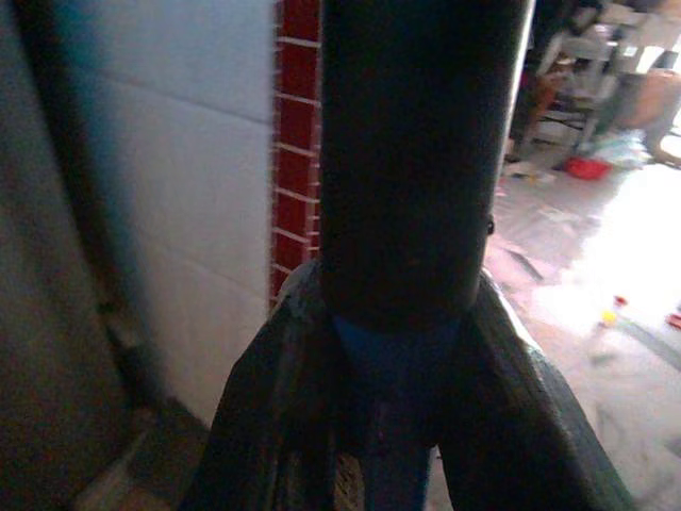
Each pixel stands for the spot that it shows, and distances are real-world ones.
The Euclidean distance from point (x=248, y=283) to point (x=193, y=71) measures 0.256m.
The straight-line distance between point (x=167, y=43) and point (x=551, y=367) is 0.515m.
A string stretched from point (x=284, y=87) to point (x=111, y=461) would measure 0.789m.
Of point (x=551, y=367) and point (x=167, y=43), the one farther from the camera is point (x=167, y=43).
The camera depth at point (x=111, y=461) is 0.816m.
Point (x=193, y=71) is at a depth of 0.458m.
The depth of point (x=284, y=87) is 0.397m.
Relative to the camera, point (x=248, y=283) sits at a depth of 0.557m.
